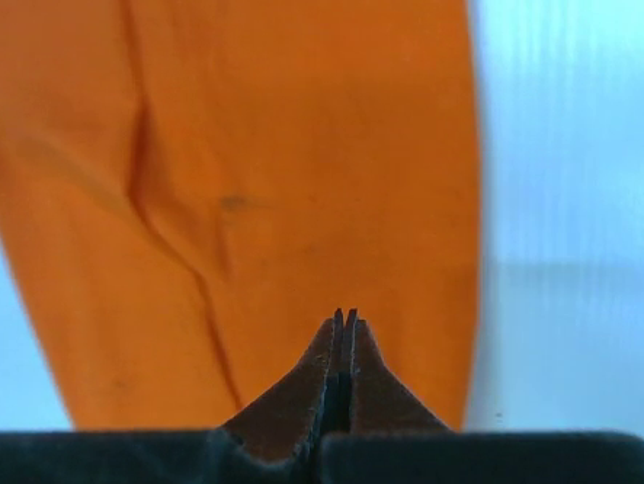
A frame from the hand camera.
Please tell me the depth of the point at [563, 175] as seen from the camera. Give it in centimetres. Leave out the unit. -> 18.3
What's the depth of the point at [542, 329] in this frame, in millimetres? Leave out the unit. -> 199
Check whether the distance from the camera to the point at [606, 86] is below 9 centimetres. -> nope
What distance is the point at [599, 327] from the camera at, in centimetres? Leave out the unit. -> 19.1
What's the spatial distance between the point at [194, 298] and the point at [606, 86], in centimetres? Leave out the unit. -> 18.0
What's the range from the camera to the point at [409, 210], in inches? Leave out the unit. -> 8.1
